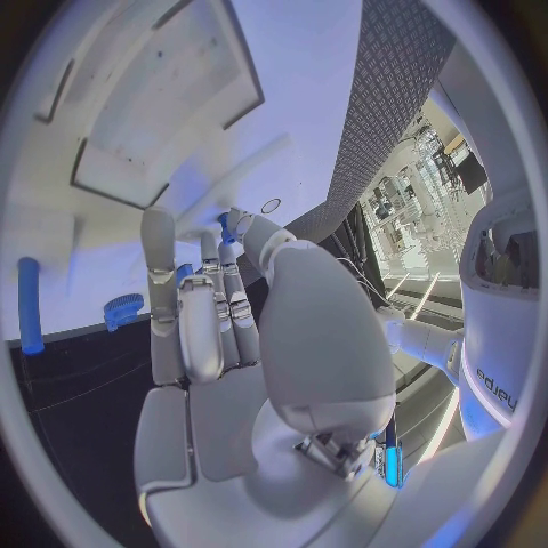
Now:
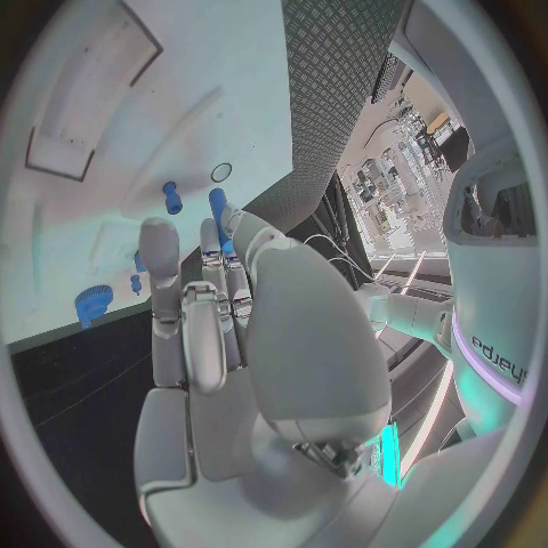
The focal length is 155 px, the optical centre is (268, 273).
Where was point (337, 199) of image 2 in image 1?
[357, 220]
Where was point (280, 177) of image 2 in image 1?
[313, 206]
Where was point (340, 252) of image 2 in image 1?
[358, 273]
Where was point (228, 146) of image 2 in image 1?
[280, 184]
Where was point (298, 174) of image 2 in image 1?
[329, 202]
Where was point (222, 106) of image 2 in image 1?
[283, 150]
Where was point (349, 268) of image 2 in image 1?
[366, 290]
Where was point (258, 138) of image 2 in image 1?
[305, 177]
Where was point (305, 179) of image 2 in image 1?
[333, 207]
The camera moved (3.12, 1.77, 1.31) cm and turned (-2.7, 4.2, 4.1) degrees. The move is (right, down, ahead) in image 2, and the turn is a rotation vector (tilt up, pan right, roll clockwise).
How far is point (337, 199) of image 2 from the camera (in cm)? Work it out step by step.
Same point in image 1: (357, 220)
Lens distortion: too large to triangulate
Depth by eye ~ 59.5 cm
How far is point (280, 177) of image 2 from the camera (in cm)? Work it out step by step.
Same point in image 1: (313, 206)
Lens distortion: too large to triangulate
Depth by eye ~ 22.2 cm
